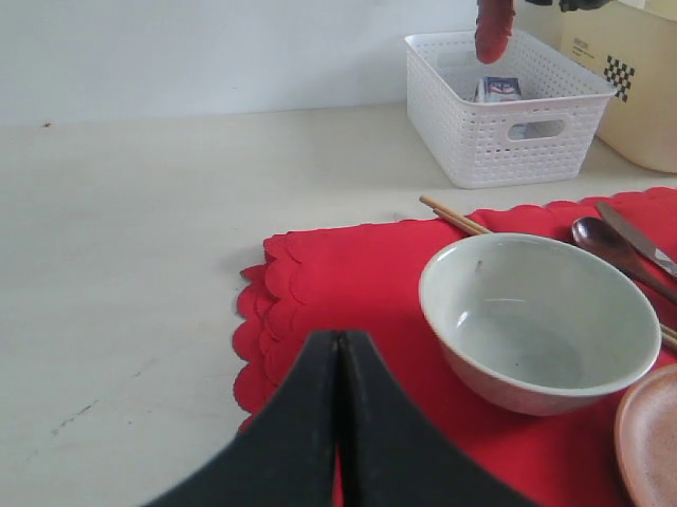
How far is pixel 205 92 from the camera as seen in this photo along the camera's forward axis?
638mm

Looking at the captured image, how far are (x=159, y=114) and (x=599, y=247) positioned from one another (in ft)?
1.678

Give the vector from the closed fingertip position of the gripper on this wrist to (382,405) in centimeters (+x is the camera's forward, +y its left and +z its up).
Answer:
(-3.6, -0.6, 0.4)

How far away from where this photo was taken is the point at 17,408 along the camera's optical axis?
0.312m

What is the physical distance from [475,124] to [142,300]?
310mm

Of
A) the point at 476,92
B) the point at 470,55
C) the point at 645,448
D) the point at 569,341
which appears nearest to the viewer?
the point at 645,448

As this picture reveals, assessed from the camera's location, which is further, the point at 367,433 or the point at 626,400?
the point at 626,400

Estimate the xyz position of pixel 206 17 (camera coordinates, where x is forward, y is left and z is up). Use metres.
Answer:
(0.588, 0.145, 0.239)

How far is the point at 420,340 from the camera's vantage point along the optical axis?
13.43 inches

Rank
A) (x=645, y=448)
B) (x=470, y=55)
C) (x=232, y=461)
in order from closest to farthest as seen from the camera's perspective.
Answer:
1. (x=232, y=461)
2. (x=645, y=448)
3. (x=470, y=55)

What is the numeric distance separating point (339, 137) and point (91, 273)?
306 mm

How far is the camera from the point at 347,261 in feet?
1.323

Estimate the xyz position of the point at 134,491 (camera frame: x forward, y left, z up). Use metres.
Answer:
(0.270, 0.104, -0.135)

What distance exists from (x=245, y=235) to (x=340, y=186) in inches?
4.49

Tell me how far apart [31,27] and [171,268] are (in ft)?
1.179

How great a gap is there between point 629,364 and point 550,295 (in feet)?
0.240

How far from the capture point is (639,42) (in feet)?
1.616

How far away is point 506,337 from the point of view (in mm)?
345

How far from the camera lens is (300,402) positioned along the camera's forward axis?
0.084 metres

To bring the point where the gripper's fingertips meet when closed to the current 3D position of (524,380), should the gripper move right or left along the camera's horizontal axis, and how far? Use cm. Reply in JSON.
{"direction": "right", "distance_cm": 11.2}

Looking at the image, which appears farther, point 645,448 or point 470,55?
point 470,55

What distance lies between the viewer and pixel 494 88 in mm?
578

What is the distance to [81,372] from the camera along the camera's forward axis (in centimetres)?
33.3

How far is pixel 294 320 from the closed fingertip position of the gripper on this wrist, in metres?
0.241

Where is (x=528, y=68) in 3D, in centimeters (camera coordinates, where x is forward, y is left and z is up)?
(60.2, -22.0, 18.6)

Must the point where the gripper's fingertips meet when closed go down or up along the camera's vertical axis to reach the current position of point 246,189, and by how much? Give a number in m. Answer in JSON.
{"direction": "up", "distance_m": 0.072}

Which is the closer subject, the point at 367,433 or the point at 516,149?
the point at 367,433
